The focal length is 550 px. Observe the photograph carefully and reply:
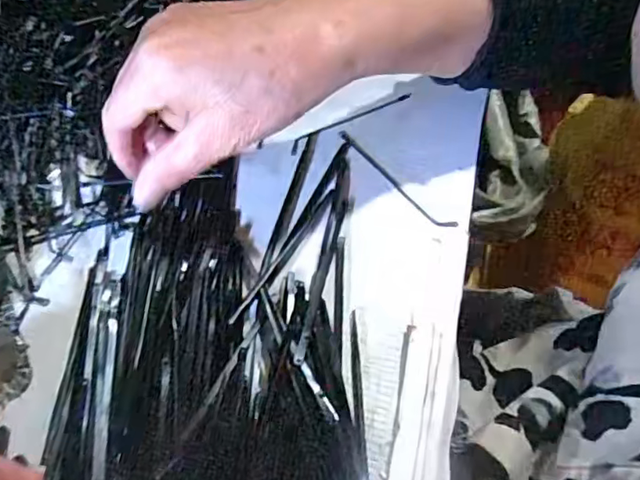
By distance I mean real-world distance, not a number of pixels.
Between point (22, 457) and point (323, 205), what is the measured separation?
0.183 m

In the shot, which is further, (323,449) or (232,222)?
(232,222)

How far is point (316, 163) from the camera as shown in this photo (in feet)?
1.038

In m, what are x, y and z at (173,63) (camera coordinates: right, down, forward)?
(-0.062, -0.074, 0.227)

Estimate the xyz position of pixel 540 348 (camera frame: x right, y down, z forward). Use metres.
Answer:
(0.124, 0.061, 0.323)

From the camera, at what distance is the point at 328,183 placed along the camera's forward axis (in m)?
0.308

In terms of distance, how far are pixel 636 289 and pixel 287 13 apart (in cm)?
19.8

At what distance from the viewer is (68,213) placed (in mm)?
283

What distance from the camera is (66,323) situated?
0.255 metres

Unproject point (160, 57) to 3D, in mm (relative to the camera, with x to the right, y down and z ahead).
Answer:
(-68, -77, 228)

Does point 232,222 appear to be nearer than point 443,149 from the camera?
Yes

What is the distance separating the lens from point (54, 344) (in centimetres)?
25.0

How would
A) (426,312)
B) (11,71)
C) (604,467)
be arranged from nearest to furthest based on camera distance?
(604,467) → (426,312) → (11,71)

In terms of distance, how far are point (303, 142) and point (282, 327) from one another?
119 millimetres

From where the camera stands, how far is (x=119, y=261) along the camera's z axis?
0.270 metres

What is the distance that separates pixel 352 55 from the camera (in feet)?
0.799

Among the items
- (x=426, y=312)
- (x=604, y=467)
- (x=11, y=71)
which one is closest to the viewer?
(x=604, y=467)

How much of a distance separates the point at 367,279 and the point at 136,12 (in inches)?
8.62

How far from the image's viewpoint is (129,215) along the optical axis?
284 mm

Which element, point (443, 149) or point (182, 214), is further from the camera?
point (443, 149)

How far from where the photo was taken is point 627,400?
231 millimetres

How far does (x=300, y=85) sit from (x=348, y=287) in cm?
10.0

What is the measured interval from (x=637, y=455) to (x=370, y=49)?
19.2cm
